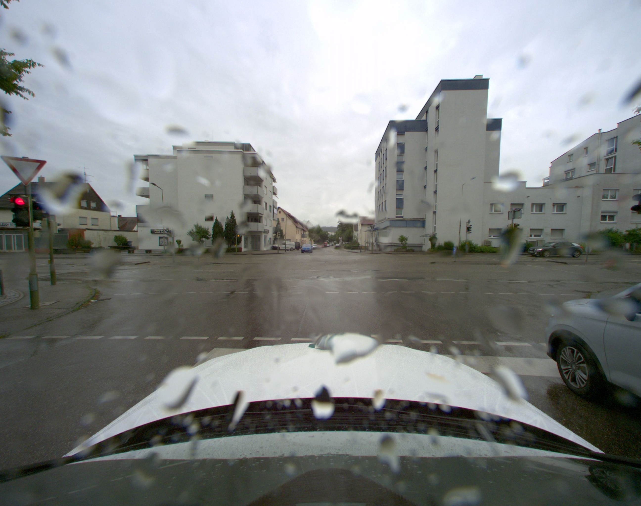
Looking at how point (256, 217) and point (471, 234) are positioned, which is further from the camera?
point (256, 217)

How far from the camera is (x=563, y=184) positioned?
3369 centimetres

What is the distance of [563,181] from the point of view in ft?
110

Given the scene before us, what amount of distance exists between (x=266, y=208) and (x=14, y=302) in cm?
3656

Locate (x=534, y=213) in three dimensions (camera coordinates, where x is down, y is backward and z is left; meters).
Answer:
(-4.93, -31.24, -27.31)

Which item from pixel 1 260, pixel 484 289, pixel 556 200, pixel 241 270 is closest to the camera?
pixel 484 289

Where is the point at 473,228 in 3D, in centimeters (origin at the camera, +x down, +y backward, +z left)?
(-303, -3131, -1934)

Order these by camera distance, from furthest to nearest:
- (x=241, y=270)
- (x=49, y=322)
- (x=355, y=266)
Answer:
1. (x=355, y=266)
2. (x=241, y=270)
3. (x=49, y=322)

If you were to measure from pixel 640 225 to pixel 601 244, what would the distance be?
767 centimetres

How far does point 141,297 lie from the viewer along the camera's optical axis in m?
8.89

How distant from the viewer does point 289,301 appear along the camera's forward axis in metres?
7.53

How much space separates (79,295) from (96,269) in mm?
11369

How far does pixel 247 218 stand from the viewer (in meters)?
38.1

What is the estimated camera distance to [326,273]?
47.6 ft

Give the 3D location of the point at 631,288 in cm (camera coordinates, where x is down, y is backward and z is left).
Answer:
(33, -216, -275)

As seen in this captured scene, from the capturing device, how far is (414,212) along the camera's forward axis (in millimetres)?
36717

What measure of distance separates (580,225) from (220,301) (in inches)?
1711

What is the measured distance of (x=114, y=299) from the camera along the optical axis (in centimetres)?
863

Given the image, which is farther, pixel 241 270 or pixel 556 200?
pixel 556 200

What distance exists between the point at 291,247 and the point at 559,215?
1616 inches

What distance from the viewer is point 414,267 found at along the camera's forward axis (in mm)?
16690

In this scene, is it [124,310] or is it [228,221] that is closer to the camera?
[124,310]

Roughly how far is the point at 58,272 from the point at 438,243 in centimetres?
3668
